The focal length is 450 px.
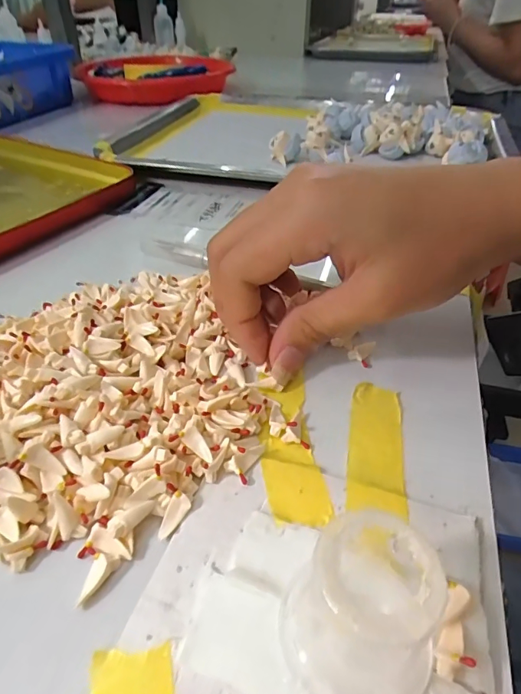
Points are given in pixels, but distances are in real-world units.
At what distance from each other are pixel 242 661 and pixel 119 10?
145.9 centimetres

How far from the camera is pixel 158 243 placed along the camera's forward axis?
0.907ft

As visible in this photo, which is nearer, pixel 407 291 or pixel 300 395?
pixel 407 291

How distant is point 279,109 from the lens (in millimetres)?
525

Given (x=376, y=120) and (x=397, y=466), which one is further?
(x=376, y=120)

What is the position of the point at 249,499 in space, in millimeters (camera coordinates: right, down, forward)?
(-4, 51, 149)

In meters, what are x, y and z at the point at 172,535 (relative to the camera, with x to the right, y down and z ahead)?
(-0.028, 0.059, 0.141)

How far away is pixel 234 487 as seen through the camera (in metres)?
0.15

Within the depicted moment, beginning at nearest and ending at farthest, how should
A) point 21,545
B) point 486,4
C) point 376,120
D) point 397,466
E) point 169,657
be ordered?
1. point 169,657
2. point 21,545
3. point 397,466
4. point 376,120
5. point 486,4

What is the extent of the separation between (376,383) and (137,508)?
4.31 inches

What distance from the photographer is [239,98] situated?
1.779 ft

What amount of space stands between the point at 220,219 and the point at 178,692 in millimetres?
277

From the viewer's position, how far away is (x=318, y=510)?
14.5 cm

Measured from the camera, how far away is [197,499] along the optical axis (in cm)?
15.0

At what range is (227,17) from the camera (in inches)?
44.03

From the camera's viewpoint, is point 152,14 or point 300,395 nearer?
point 300,395

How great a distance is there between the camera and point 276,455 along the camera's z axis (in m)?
0.17

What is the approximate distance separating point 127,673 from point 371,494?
0.09 meters

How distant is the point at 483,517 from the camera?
0.15m

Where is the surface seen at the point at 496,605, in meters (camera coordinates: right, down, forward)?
(0.067, 0.073, 0.127)

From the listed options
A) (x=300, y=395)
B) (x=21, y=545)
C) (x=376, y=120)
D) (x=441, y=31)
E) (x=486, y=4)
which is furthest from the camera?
(x=441, y=31)

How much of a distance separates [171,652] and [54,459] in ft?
0.23

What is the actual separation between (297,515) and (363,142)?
360mm
